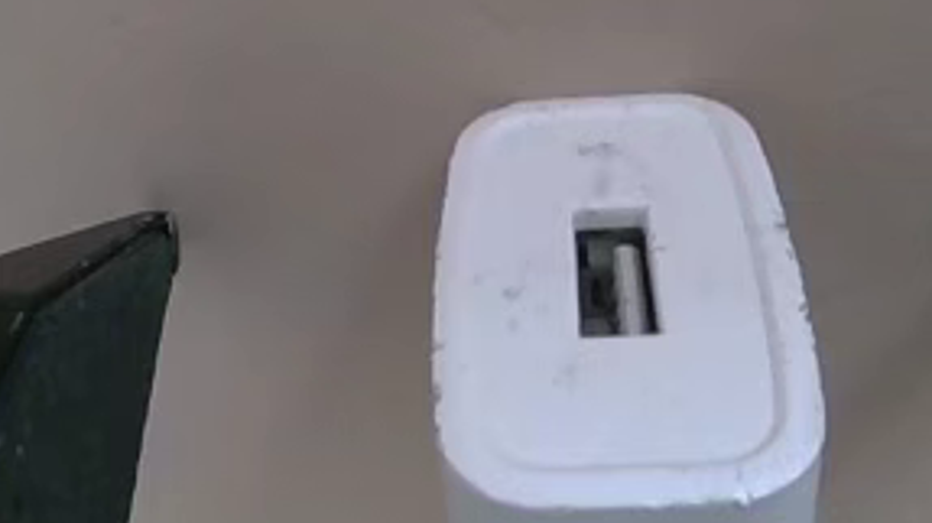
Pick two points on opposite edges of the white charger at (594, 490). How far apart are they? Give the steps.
True size ≈ 2.2 cm
Edge pixels: (449, 490), (816, 490)
Apparent size = 816 - 449 = 367 px
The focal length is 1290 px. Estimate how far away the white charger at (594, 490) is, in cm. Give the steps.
Depth = focal length × true size / apparent size = 1290 × 2.2 / 367 = 7.7 cm
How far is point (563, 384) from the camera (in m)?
0.081
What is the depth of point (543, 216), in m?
0.089
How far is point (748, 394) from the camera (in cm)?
7.9
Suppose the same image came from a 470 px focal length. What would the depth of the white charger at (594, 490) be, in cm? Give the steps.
Depth = focal length × true size / apparent size = 470 × 2.2 / 367 = 2.8 cm
